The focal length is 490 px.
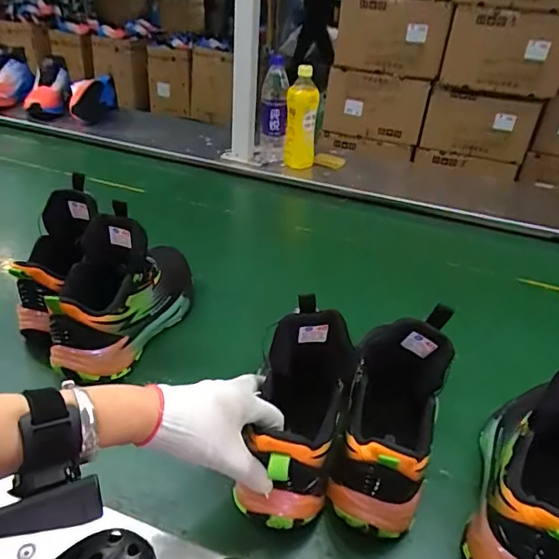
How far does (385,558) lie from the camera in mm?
452

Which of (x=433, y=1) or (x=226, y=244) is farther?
(x=433, y=1)

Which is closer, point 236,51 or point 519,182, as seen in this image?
point 236,51

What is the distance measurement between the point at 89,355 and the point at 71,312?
6.2 centimetres

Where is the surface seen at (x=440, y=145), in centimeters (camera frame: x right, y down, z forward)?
(78.4, -65.1, 241.1)

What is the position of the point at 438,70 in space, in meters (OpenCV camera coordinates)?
(0.713, -0.938, 2.223)

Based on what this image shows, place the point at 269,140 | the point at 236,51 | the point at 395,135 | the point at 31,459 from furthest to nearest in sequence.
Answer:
the point at 395,135, the point at 269,140, the point at 236,51, the point at 31,459

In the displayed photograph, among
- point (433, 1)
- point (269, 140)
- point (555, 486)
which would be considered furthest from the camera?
point (433, 1)

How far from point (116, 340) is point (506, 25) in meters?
2.147

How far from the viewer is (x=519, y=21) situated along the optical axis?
6.643ft

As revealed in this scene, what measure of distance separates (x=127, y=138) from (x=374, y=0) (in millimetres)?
1398

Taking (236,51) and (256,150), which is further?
(256,150)

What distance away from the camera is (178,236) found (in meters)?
1.020

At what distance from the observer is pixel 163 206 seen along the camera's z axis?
102.3cm

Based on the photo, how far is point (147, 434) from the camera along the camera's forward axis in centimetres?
35.9

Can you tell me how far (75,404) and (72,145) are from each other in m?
1.060

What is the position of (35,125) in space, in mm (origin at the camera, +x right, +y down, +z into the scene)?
(-614, -389, 1246)

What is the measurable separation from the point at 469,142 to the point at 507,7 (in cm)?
57.3

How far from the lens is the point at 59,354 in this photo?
559mm

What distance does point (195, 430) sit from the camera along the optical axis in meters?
0.374

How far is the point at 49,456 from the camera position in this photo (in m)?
0.326

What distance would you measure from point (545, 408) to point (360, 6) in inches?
81.05

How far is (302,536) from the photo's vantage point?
0.461m
